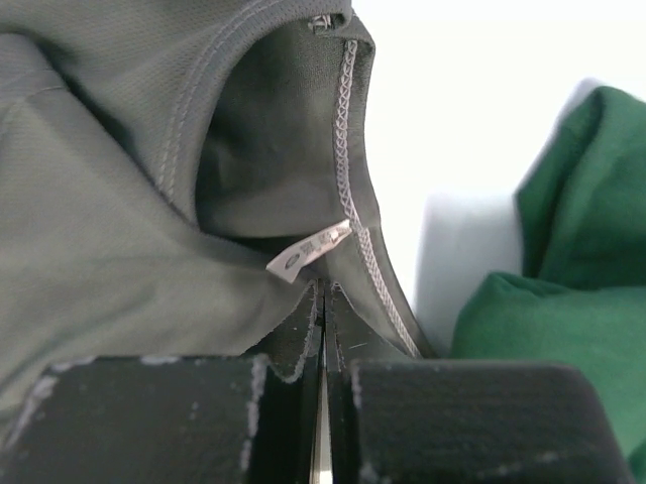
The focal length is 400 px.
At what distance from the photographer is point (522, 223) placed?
0.15 metres

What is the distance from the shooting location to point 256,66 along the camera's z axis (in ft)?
0.40

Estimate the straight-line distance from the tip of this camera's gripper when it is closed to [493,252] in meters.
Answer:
0.07

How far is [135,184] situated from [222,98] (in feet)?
0.12

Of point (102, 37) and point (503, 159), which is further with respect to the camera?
point (503, 159)

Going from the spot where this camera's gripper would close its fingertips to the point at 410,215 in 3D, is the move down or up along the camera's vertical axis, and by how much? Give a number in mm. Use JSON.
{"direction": "up", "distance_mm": 28}

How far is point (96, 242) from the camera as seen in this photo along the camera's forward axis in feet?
0.42

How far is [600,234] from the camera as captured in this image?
0.14 m

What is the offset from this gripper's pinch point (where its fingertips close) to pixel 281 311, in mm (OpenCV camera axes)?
(-17, 8, 2)

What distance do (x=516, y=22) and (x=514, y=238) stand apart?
7.8cm

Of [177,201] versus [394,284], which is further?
[394,284]

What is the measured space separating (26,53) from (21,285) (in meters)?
0.08

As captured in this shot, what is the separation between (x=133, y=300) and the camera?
14.2 cm

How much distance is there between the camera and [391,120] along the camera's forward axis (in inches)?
5.33

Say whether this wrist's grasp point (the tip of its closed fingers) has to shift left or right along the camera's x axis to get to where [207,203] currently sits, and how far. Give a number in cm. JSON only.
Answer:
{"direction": "left", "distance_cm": 4.0}

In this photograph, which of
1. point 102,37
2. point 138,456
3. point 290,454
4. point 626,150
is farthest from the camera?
point 626,150

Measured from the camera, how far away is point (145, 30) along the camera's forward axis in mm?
109

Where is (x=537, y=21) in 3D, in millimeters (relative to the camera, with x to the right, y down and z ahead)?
(68, -73, 127)

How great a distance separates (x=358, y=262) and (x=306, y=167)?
0.128 feet

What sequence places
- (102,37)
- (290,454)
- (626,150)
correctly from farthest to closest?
(626,150) > (102,37) > (290,454)

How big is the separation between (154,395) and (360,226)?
113 mm

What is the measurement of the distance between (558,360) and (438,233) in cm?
5.9

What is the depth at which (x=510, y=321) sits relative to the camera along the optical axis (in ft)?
0.39

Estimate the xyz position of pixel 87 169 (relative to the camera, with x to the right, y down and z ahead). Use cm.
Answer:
(-7.1, -2.2, 11.5)

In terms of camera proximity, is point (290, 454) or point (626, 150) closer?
point (290, 454)

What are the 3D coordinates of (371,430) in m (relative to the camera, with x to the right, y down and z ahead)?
(0.004, 0.015, 0.032)

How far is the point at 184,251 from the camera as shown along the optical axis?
131 mm
